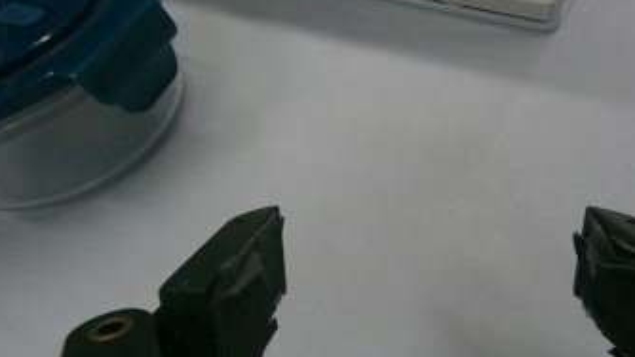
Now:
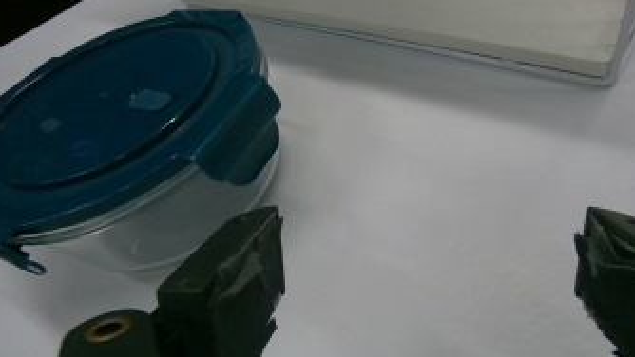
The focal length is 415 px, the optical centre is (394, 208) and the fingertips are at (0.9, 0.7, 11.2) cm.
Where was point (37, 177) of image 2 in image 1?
out of view
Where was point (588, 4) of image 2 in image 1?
out of view
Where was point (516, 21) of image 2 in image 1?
out of view
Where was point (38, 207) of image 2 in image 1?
out of view
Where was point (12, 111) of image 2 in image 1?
out of view
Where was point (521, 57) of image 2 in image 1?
[462, 0]
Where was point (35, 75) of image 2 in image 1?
out of view
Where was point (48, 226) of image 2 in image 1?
out of view
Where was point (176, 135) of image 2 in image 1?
[52, 53]
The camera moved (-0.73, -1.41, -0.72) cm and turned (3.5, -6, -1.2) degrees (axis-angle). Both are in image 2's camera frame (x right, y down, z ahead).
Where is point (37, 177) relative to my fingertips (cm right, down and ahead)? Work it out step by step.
In image 1: out of view, so can't triangulate
Depth: about 16.2 cm
Right of the camera: about -14.1 cm
Down from the camera: about -1.2 cm
Offset = (right, down, depth) - fingertips = (-14.1, -1.2, 16.2) - (0.9, 0.7, 11.2) = (-15.0, -1.9, 5.0) cm
Is that point where the fingertips would close? no
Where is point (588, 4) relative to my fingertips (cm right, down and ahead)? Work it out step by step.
In image 1: out of view, so can't triangulate
Depth: about 25.5 cm
Right of the camera: about 12.0 cm
Down from the camera: about -12.7 cm
Offset = (right, down, depth) - fingertips = (12.0, -12.7, 25.5) - (0.9, 0.7, 11.2) = (11.1, -13.4, 14.3) cm
Is that point where the fingertips would close? no
